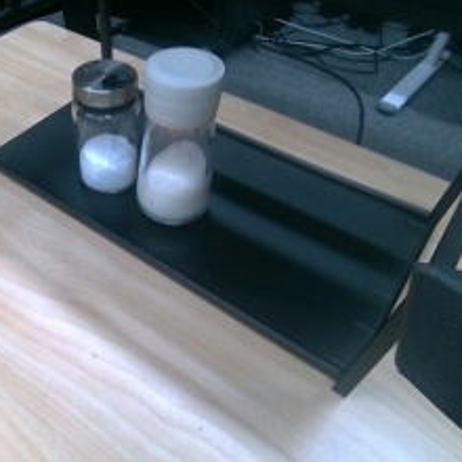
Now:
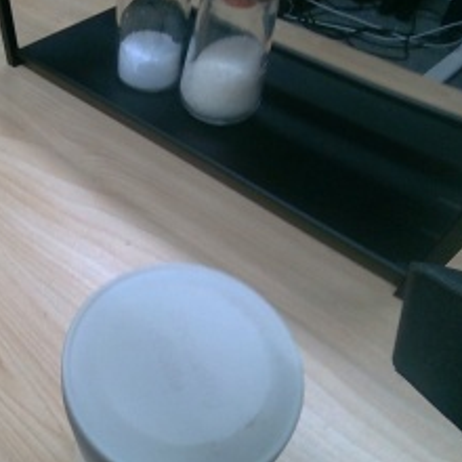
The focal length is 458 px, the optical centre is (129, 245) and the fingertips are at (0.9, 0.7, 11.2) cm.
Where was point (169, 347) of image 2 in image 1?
out of view
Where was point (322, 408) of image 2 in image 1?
out of view
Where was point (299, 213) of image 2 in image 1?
[246, 314]
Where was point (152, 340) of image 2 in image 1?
out of view
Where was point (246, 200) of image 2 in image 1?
[201, 300]
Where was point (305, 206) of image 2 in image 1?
[252, 307]
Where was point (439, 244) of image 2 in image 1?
[375, 340]
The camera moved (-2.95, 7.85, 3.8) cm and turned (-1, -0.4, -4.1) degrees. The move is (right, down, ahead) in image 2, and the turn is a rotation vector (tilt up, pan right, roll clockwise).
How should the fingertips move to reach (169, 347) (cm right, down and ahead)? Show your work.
In image 1: out of view, so can't triangulate
Depth ≈ 12.0 cm
Right of the camera = (x - centre x) × depth / focal length = (169 - 129) × 12.0 / 458 = 1.0 cm
Down from the camera = (y - centre y) × depth / focal length = (347 - 245) × 12.0 / 458 = 2.7 cm
From the fingertips = (right, down, depth) - fingertips = (1.0, 2.7, 12.0) - (0.9, 0.7, 11.2) = (0.1, 2.0, 0.8) cm
If I closed now, would that point be between the fingertips? no
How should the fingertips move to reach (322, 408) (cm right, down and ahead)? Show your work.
In image 1: out of view, so can't triangulate
Depth ≈ 25.1 cm
Right of the camera = (x - centre x) × depth / focal length = (322 - 129) × 25.1 / 458 = 10.6 cm
Down from the camera = (y - centre y) × depth / focal length = (408 - 245) × 25.1 / 458 = 8.9 cm
From the fingertips = (right, down, depth) - fingertips = (10.6, 8.9, 25.1) - (0.9, 0.7, 11.2) = (9.7, 8.2, 13.9) cm
If I closed now, would that point be between the fingertips? no
